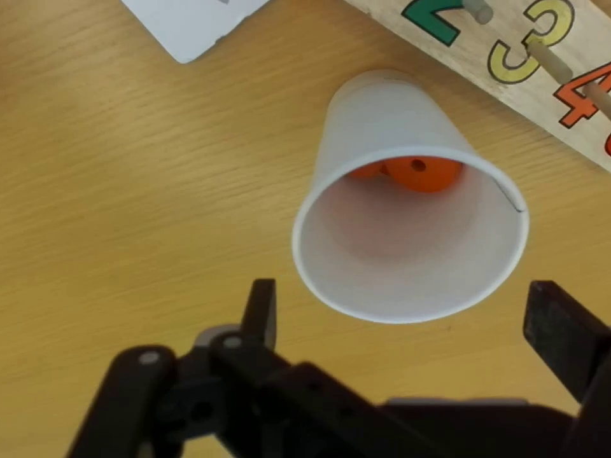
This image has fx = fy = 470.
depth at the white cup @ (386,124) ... 0.166 metres
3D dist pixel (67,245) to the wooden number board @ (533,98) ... 0.299 metres
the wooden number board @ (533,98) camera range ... 0.230 metres
